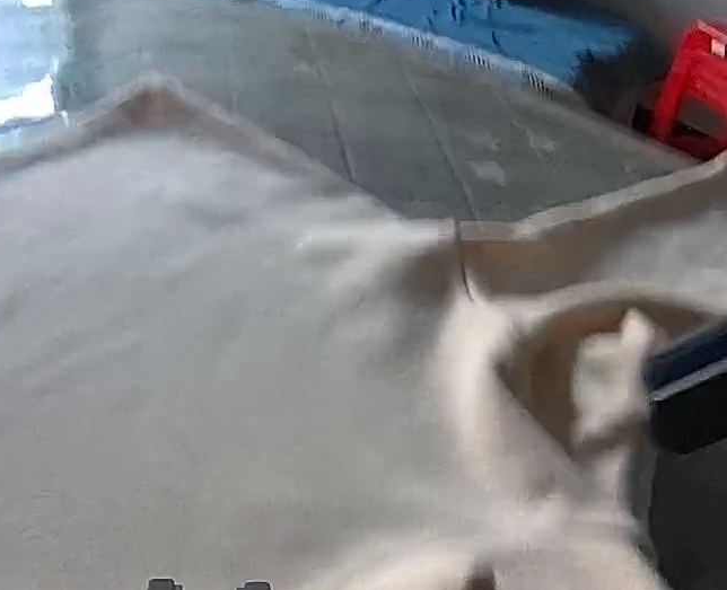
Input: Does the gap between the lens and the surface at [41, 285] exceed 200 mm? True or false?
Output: true
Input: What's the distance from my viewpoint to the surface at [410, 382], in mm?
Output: 252 mm
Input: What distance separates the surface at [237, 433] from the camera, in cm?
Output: 22.5 cm
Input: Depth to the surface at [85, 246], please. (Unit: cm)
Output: 29.7 cm
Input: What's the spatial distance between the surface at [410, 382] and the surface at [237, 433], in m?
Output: 0.057 m
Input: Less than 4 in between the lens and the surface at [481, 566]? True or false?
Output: false
